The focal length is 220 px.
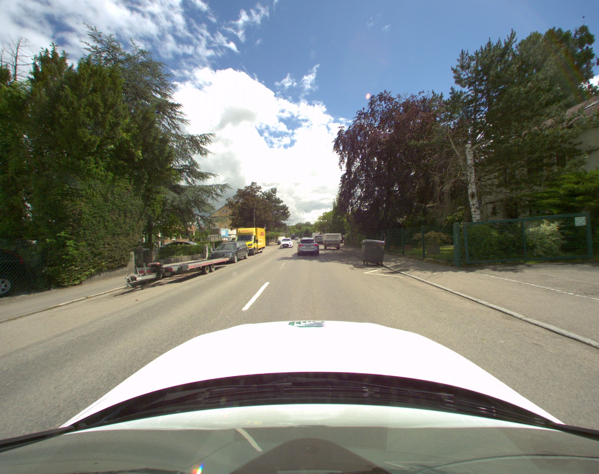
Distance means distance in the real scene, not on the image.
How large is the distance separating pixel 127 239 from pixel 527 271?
15.8 meters

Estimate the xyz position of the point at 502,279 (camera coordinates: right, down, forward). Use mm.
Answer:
(5809, 1262, 6541)

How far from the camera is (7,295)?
7.24 meters

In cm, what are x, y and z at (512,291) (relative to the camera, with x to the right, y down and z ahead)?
(505, 133, 542)

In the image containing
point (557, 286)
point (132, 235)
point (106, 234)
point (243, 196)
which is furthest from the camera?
point (243, 196)

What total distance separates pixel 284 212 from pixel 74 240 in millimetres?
42827

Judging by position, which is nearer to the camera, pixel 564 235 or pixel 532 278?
pixel 532 278

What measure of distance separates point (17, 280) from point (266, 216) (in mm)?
33758

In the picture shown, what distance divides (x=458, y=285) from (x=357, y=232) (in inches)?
778

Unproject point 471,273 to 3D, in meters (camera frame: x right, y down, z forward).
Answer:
(5.68, 1.28, 7.60)

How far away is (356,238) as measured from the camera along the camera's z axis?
86.4 ft

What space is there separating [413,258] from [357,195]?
10493 millimetres

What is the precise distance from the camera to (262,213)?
41582mm

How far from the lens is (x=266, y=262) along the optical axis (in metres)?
14.4

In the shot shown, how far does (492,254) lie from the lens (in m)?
8.82

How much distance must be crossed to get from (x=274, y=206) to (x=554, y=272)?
45215 mm

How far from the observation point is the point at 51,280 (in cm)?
832

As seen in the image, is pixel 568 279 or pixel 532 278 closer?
pixel 568 279

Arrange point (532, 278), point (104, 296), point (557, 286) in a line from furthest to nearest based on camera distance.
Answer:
point (104, 296) > point (532, 278) > point (557, 286)

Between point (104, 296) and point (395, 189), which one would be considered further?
point (395, 189)

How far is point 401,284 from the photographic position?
6.94 meters

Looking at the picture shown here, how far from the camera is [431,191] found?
15371 mm

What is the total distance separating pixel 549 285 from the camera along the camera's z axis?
564 cm
